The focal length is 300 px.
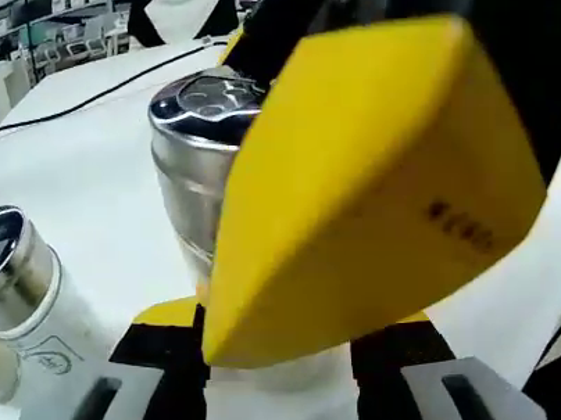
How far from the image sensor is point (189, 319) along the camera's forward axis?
0.092 meters

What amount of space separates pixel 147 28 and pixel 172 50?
14.49 inches

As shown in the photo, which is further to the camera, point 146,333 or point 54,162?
point 54,162

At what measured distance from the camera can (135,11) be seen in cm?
90.1

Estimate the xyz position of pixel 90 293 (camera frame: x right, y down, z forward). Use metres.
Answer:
(-0.116, 0.056, 0.149)

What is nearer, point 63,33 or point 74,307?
point 74,307

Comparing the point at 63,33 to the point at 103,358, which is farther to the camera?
the point at 63,33

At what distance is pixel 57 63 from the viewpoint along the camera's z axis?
9.759 ft

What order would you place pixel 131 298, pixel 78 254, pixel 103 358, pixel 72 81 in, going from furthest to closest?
1. pixel 72 81
2. pixel 78 254
3. pixel 131 298
4. pixel 103 358

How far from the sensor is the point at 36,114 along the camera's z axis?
15.80 inches

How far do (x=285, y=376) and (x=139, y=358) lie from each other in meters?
0.078

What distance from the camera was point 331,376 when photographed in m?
0.122

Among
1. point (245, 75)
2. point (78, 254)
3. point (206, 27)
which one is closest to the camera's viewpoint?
point (245, 75)

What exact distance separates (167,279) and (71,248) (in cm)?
8.6

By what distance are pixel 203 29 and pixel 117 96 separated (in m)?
0.755

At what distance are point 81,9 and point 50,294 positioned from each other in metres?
5.230

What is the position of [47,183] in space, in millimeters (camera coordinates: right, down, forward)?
(-242, -18, 233)

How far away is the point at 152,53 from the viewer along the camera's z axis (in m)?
0.763

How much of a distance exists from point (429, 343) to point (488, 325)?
98mm

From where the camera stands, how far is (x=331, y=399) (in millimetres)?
112

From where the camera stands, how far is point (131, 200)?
8.58 inches

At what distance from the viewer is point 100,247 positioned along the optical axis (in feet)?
0.585

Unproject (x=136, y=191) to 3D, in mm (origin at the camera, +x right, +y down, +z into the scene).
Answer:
(-122, -12, 227)
